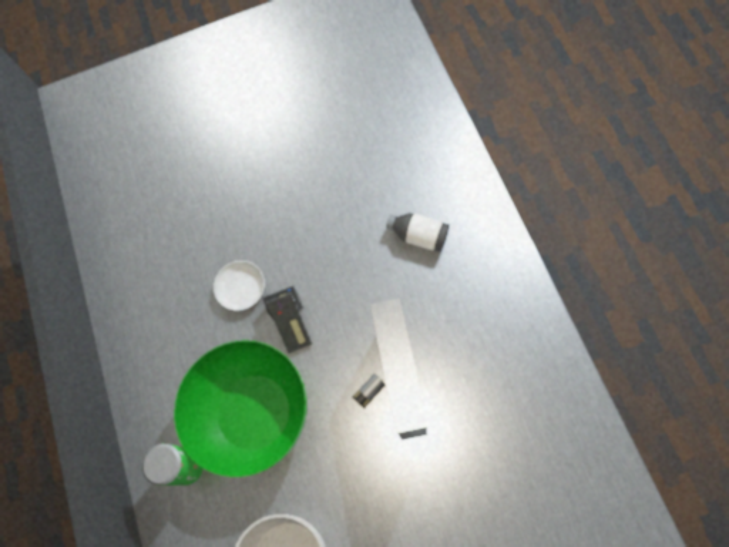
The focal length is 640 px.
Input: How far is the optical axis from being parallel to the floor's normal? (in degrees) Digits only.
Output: 19
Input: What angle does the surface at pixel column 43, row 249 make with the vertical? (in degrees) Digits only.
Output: 0
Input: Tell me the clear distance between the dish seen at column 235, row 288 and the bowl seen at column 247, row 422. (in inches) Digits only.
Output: 3.6
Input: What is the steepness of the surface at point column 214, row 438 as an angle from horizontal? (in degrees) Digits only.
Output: 42
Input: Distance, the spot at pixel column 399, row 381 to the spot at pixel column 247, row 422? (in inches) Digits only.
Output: 13.4
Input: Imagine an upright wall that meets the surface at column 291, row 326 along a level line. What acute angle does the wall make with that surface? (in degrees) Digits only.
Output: 55
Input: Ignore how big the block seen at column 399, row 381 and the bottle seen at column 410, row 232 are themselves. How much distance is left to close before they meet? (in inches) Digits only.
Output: 6.1
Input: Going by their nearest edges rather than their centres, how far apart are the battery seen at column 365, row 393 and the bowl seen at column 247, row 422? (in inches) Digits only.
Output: 3.3
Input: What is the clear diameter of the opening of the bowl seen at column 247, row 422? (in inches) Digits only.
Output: 9.0
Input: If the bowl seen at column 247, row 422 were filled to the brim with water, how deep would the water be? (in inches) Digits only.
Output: 3.5
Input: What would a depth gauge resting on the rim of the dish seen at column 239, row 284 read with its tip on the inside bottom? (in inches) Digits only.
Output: 0.8
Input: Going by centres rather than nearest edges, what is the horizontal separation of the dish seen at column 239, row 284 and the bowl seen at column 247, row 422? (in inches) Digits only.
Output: 9.7
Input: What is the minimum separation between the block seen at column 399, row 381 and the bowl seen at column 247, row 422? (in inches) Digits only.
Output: 5.6
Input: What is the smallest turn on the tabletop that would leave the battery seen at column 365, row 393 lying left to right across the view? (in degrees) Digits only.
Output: 47
